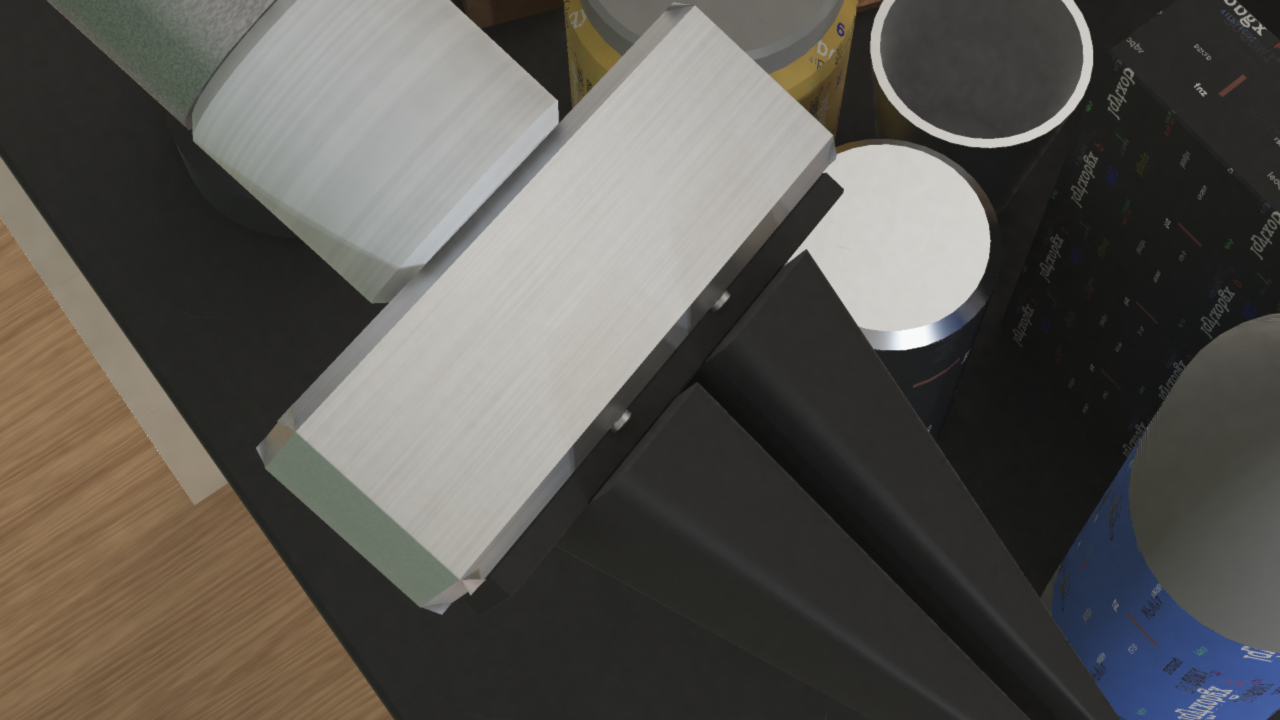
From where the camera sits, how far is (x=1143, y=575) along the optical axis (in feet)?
1.707

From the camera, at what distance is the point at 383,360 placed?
370 millimetres

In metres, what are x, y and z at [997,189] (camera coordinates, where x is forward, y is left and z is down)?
(0.679, -0.117, -0.056)

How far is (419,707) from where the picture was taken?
0.655 m

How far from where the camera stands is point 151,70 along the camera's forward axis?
38.1cm

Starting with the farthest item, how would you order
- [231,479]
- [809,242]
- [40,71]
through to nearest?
[40,71] > [231,479] > [809,242]

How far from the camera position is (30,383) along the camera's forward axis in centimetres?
166.9

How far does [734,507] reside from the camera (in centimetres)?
37.9

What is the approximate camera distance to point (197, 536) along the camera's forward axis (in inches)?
63.76

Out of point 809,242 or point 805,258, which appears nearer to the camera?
point 805,258

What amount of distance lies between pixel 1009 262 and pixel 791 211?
1.013 feet

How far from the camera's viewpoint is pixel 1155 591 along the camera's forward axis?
0.518 m

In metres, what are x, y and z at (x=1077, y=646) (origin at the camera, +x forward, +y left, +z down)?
(0.597, -0.126, 0.083)

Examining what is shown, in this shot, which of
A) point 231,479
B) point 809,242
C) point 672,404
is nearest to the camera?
point 672,404

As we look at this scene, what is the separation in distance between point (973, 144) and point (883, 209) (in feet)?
0.224

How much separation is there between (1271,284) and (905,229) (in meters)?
0.101

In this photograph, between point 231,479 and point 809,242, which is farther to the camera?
point 231,479

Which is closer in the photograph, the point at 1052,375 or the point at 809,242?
the point at 809,242

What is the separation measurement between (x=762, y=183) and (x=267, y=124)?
0.100 metres

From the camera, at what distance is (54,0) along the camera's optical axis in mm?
384

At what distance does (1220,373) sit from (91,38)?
261mm

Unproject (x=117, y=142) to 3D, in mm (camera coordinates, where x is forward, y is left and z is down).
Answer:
(731, 185, -77)

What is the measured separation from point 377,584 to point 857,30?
263 mm
